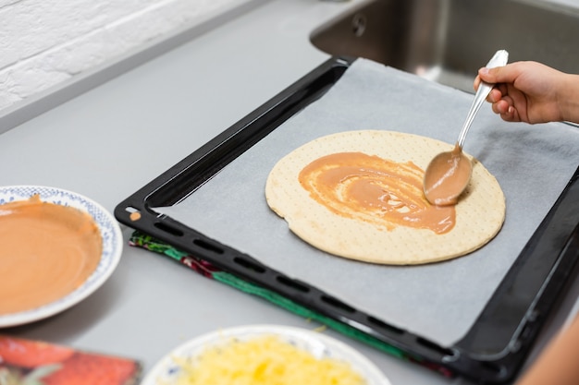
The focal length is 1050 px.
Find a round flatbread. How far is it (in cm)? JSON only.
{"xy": [369, 234], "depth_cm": 106.4}
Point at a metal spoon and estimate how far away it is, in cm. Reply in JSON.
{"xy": [455, 161], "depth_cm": 115.1}
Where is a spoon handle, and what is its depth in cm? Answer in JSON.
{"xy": [482, 93], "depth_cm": 117.5}
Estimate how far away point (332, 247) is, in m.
1.042
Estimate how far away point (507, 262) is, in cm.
104.2
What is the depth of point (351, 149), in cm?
119.5
